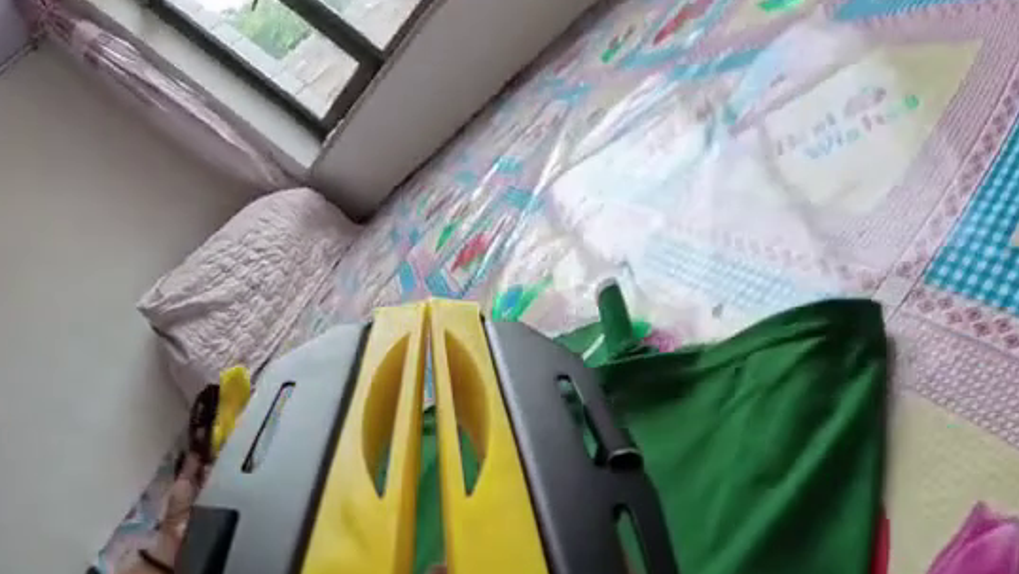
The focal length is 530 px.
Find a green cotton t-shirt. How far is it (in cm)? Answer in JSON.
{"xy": [764, 449], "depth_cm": 27.9}
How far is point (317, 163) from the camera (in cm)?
273.8
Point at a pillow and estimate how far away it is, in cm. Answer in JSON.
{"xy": [239, 298], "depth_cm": 246.6}
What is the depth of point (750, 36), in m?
0.637
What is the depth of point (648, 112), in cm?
76.1
